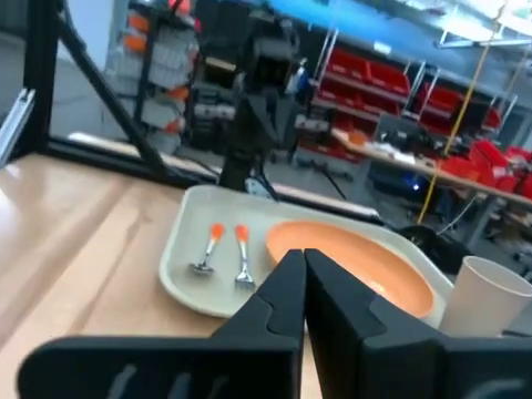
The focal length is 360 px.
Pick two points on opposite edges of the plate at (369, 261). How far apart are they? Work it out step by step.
Actual size ≈ 24.2 cm
Edges: (270, 231), (431, 292)
Size in the image = sqrt((431 - 270)^2 + (292 - 231)^2) = 172 px
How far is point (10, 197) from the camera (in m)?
0.465
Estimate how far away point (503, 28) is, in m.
4.313
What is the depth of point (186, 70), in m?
2.504
